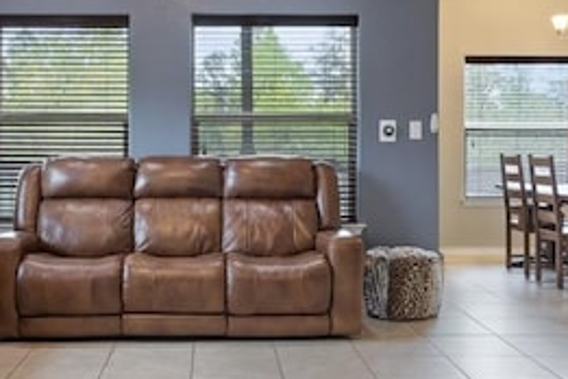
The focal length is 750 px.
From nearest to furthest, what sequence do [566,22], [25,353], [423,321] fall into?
[25,353]
[423,321]
[566,22]

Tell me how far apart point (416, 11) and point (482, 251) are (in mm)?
3343

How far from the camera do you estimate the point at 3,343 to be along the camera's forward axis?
4.27 meters

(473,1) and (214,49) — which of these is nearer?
(214,49)

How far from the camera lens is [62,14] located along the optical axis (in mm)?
5301

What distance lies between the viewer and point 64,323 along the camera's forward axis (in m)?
4.29

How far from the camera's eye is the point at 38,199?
471cm

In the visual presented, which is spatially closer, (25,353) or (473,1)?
(25,353)

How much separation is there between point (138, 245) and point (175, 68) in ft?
4.70

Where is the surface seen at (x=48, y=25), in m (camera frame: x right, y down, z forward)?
(-1.75, -1.22, 5.35)

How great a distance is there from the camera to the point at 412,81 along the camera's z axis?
555 cm

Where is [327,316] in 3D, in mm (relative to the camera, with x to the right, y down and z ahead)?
(238, 734, 4434)

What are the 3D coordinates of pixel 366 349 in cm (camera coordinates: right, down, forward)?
(44, 89, 429)

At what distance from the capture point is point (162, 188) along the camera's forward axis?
4.82m

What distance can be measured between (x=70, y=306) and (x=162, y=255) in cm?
67

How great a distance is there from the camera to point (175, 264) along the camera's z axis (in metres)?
4.40

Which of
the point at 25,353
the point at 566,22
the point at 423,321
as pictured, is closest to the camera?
the point at 25,353

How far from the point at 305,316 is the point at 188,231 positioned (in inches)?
36.2

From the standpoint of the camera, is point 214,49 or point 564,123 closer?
point 214,49

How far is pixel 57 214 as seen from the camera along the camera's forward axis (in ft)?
15.3

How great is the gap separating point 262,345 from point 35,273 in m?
1.38

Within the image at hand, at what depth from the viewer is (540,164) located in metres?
6.36

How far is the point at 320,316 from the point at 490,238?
13.6 feet
